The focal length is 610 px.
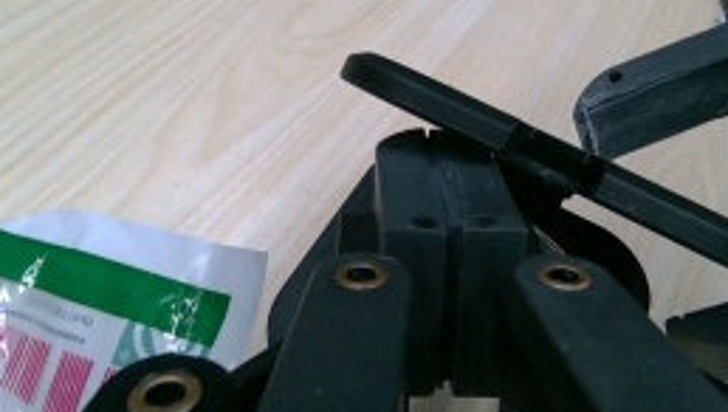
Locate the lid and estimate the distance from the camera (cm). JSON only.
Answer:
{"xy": [557, 165], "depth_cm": 11.9}

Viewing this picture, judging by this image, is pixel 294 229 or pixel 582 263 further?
pixel 294 229

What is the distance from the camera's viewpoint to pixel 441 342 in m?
0.089

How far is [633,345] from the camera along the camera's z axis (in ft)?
0.202

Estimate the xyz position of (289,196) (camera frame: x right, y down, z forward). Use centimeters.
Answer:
(-3.0, -0.4, 25.0)

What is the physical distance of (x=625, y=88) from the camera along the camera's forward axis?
13.4 cm

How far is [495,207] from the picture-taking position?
3.54 inches

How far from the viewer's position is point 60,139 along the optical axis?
0.253 meters

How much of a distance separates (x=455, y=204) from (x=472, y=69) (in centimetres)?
23.4

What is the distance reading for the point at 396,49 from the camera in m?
0.312

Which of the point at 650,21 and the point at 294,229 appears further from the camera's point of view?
the point at 650,21

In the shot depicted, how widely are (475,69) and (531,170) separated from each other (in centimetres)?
20.1

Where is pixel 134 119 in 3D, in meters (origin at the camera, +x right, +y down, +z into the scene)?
(-0.098, -0.037, 0.264)

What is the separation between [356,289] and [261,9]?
27.5 cm

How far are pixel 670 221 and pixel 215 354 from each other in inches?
3.92

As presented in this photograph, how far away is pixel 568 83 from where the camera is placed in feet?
1.026

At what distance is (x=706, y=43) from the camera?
134mm
